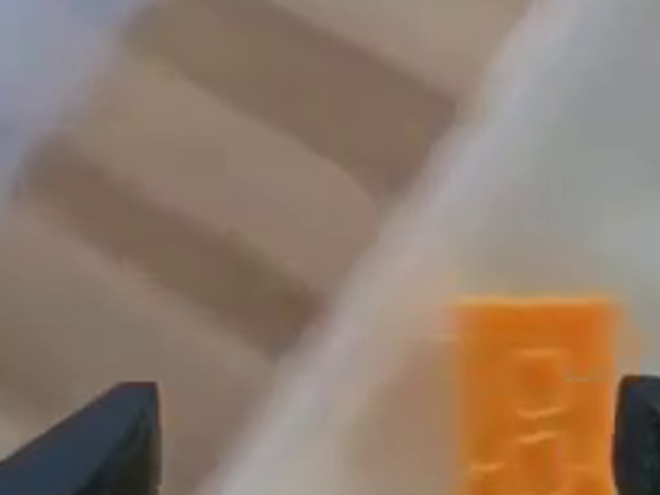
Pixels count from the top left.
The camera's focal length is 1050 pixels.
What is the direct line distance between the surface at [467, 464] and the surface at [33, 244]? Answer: about 0.112 m
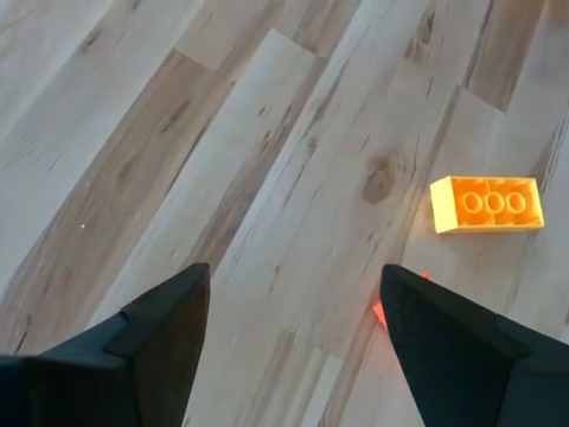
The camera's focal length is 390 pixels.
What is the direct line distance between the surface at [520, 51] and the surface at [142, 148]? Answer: about 0.293 m
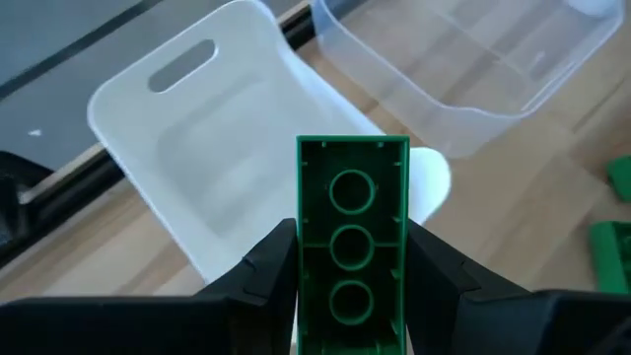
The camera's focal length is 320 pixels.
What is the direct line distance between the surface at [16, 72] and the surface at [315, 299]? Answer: about 1.963 m
